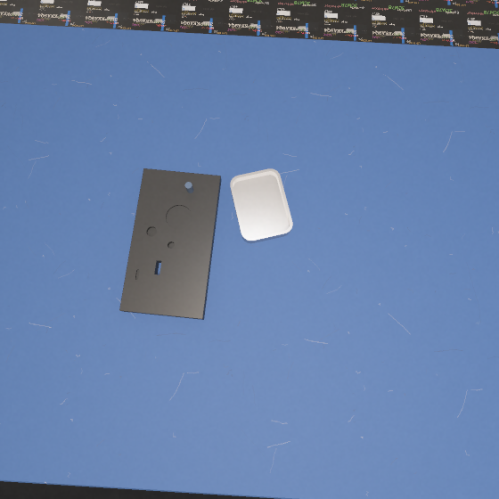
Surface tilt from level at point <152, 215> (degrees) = 0
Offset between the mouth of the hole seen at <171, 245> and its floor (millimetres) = 8
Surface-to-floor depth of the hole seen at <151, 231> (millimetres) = 6
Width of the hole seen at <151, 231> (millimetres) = 15
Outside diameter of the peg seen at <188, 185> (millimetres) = 10
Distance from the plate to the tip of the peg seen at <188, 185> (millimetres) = 19
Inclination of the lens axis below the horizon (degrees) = 77
